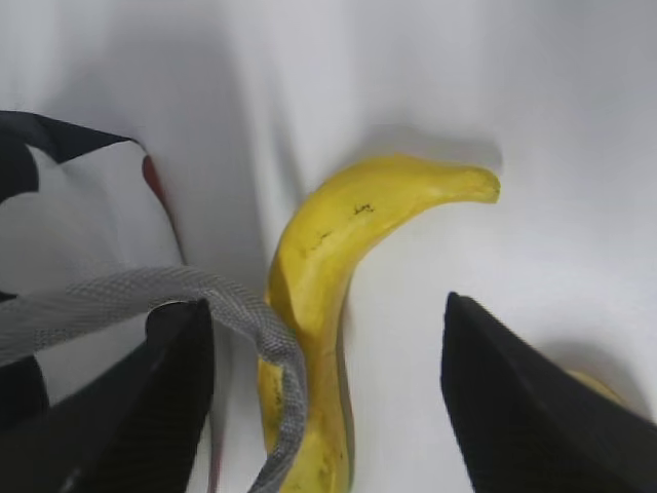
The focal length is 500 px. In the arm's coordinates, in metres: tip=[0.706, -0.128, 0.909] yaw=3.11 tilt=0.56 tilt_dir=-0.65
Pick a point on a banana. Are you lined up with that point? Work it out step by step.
Banana: pixel (344, 241)
Going straight down, the gripper lands at: (440, 255)
Offset right in the image ~ -0.033 m
Offset up in the image ~ 0.009 m
Image right, in the arm's axes = (cos(yaw), sin(yaw)) = (cos(3.11), sin(3.11)) = (-1.000, 0.032)
Image up, in the arm's axes = (-sin(yaw), cos(yaw)) = (-0.032, -1.000)
Move = offset right * image right + offset up * image up = -0.033 * (-1.000, 0.032) + 0.009 * (-0.032, -1.000) = (0.033, -0.010) m
New position = tip + move = (0.706, -0.128) + (0.033, -0.010) = (0.739, -0.138) m
Distance to move = sqrt(0.033**2 + (-0.010)**2) = 0.034 m
Lined up (within 0.02 m)? 0.034 >= 0.02, so no
